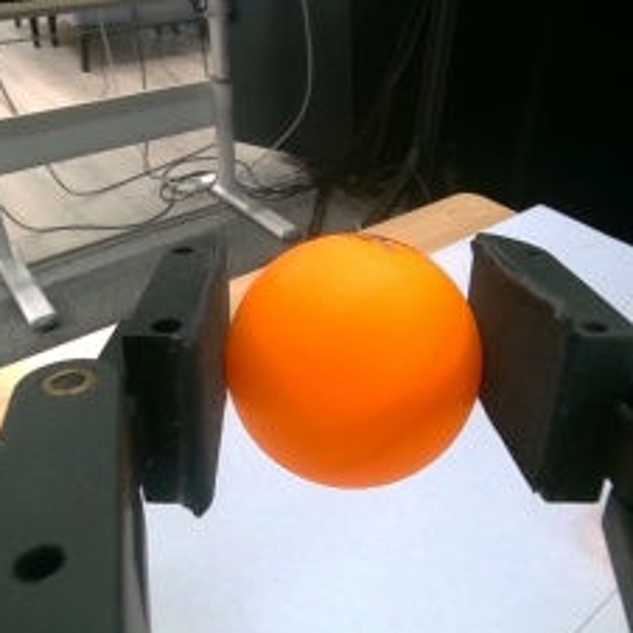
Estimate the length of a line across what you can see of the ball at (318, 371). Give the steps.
True span ≈ 4.3 cm
Edges: (232, 400), (474, 320)
Apparent span = √((474 - 232)² + (400 - 320)²) = 255 px
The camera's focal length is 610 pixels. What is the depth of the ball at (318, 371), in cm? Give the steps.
Depth = focal length · true span / apparent span = 610 · 4.3 / 255 = 10.3 cm
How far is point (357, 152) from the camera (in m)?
1.965
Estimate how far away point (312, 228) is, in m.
2.008
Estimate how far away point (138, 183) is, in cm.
227.9
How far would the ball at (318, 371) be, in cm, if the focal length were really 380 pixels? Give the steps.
Depth = focal length · true span / apparent span = 380 · 4.3 / 255 = 6.4 cm
